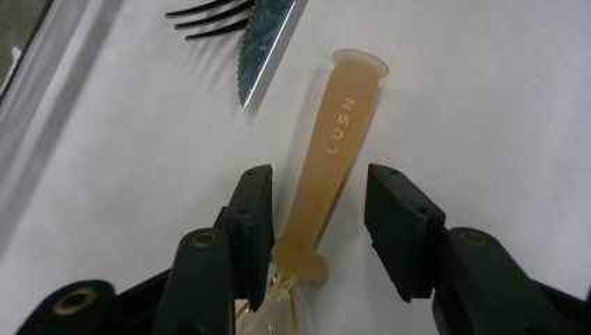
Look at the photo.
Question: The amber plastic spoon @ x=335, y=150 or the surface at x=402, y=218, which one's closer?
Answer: The surface at x=402, y=218

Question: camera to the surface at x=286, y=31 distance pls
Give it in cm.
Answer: 12.1 centimetres

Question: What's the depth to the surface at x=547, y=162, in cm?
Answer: 11.6 centimetres

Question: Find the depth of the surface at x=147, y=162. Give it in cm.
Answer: 11.6 centimetres

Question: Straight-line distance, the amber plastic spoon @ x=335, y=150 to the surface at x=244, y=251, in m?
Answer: 0.049 metres

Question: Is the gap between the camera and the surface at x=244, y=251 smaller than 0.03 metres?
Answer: No

